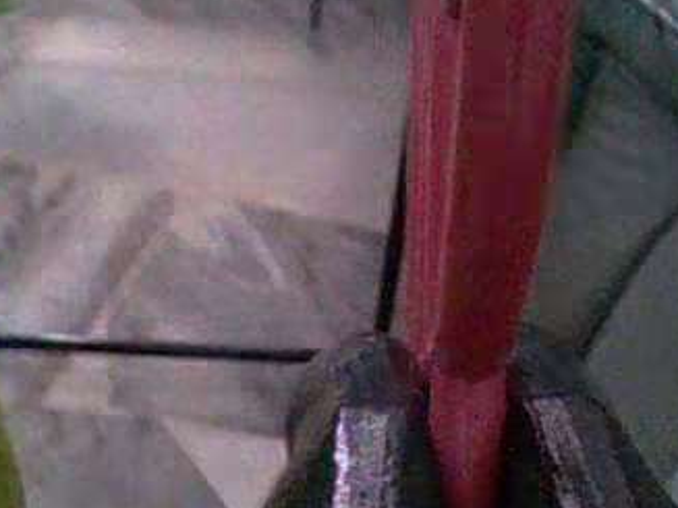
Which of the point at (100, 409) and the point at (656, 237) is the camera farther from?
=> the point at (100, 409)
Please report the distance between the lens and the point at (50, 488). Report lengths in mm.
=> 808 millimeters
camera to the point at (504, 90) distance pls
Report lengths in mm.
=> 60 millimeters
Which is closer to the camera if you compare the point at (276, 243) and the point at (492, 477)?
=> the point at (492, 477)
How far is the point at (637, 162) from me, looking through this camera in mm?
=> 525 millimeters
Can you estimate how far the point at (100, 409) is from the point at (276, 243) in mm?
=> 285 millimeters
